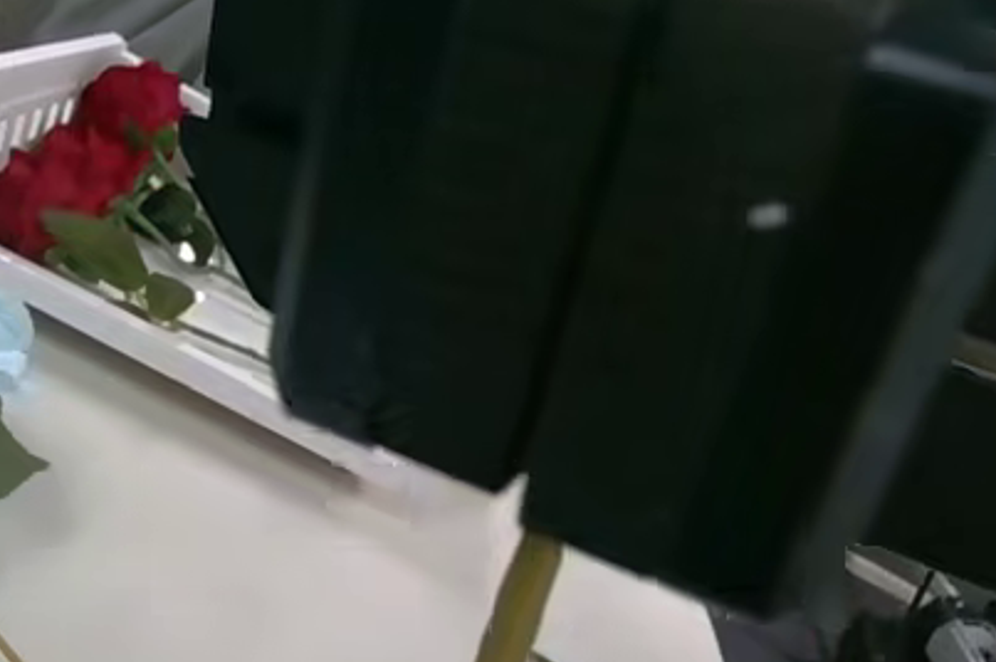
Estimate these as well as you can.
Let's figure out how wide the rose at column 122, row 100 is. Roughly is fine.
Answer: roughly 3 inches
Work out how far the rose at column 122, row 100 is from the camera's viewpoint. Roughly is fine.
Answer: roughly 28 inches
